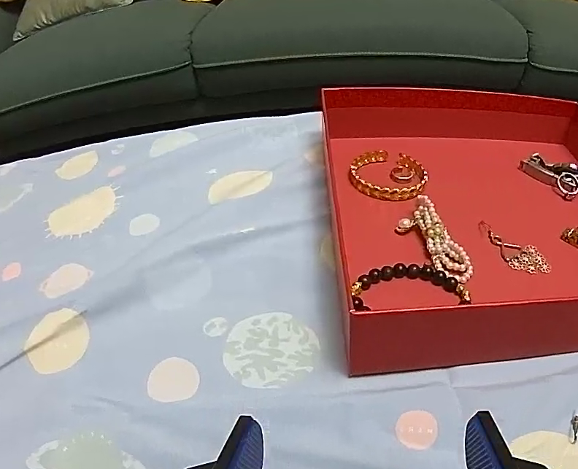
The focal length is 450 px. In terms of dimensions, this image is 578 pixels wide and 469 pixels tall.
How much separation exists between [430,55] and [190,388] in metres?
0.824

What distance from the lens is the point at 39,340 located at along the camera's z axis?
251 millimetres

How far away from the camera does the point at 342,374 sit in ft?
0.706

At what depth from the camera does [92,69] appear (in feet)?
2.883

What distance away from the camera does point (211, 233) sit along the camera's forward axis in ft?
1.008

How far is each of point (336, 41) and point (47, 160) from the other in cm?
60.8

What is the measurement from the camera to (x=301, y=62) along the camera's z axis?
860 mm

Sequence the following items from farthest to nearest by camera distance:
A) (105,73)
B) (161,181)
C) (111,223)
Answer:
1. (105,73)
2. (161,181)
3. (111,223)

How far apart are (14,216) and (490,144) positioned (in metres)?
0.436

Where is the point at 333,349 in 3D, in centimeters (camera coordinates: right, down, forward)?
(2.2, 5.9, 22.8)

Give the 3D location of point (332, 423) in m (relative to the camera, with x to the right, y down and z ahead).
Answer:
(0.019, 0.087, 0.195)

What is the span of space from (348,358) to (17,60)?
1155mm

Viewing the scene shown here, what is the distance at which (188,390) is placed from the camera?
0.218 meters

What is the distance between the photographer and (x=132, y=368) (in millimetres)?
231

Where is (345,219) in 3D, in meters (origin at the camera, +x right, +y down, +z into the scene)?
(0.038, -0.010, 0.303)

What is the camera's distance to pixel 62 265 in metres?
0.303

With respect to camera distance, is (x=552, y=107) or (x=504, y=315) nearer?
(x=504, y=315)

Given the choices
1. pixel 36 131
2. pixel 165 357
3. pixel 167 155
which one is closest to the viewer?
pixel 165 357

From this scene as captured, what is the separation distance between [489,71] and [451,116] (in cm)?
60.4

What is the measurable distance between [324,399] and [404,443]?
1.75 inches

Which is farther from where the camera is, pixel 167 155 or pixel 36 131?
pixel 36 131

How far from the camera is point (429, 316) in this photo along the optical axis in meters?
0.181

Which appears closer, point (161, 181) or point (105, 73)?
point (161, 181)
